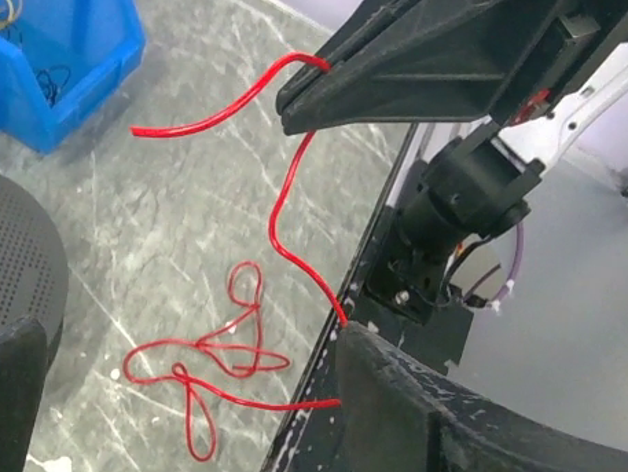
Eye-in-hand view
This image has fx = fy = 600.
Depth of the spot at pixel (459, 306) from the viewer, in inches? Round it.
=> 24
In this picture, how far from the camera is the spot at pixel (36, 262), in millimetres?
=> 387
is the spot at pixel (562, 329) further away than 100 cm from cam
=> No
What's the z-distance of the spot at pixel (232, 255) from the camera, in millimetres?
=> 539
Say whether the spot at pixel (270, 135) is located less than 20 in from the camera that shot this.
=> No
